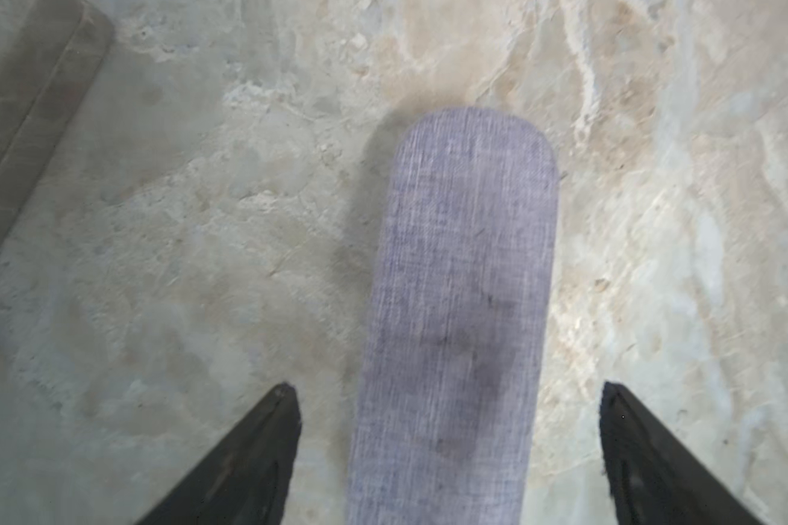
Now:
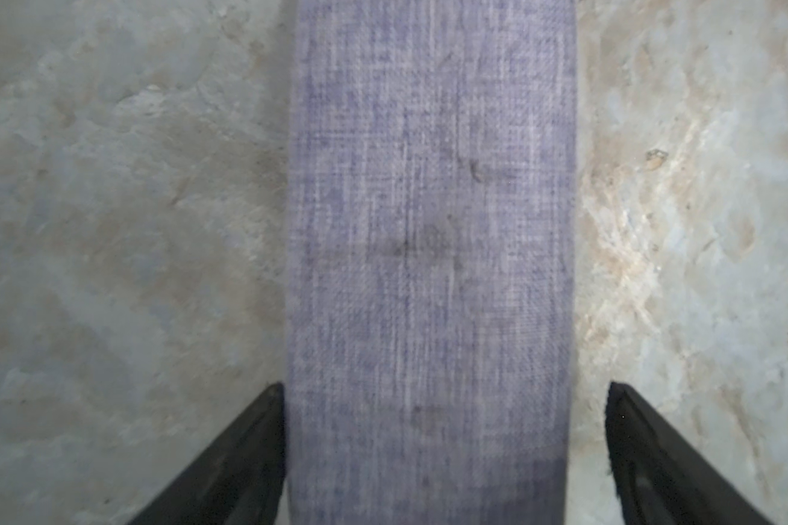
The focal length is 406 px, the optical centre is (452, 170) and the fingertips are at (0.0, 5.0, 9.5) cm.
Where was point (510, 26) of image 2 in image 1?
[519, 217]
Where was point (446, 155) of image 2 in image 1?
[474, 289]
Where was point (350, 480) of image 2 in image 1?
[392, 482]
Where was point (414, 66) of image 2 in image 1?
[461, 231]
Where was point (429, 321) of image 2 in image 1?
[454, 388]
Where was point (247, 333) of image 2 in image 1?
[312, 373]
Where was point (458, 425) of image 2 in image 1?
[463, 453]
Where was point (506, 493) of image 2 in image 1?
[488, 499]
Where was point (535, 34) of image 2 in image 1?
[533, 223]
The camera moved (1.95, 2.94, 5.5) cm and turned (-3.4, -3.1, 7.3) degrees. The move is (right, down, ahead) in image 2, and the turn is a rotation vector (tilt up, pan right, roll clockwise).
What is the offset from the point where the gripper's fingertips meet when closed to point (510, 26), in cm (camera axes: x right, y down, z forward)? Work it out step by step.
Match in image 1: (519, 217)
Lens distortion: small, but non-square pixels can throw off triangulation
Estimated depth ≈ 8.0 cm
Right of the camera ≈ 1.2 cm
Down from the camera ≈ -2.7 cm
From the fingertips = (right, down, depth) − fingertips = (1.2, -2.7, 8.0) − (0.0, 5.0, 9.5) = (1.2, -7.7, -1.5) cm
Would the fingertips close on that exact spot? no
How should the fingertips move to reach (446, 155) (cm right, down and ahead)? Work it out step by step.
Match in image 1: (474, 289)
Lens distortion: small, but non-square pixels can throw off triangulation
Estimated depth ≈ 7.8 cm
Right of the camera = (x − centre x) × depth / focal length = (446 − 452) × 7.8 / 406 = -0.1 cm
Down from the camera = (y − centre y) × depth / focal length = (155 − 170) × 7.8 / 406 = -0.3 cm
From the fingertips = (right, down, depth) − fingertips = (-0.1, -0.3, 7.8) − (0.0, 5.0, 9.5) = (-0.1, -5.3, -1.7) cm
Would the fingertips close on that exact spot? no
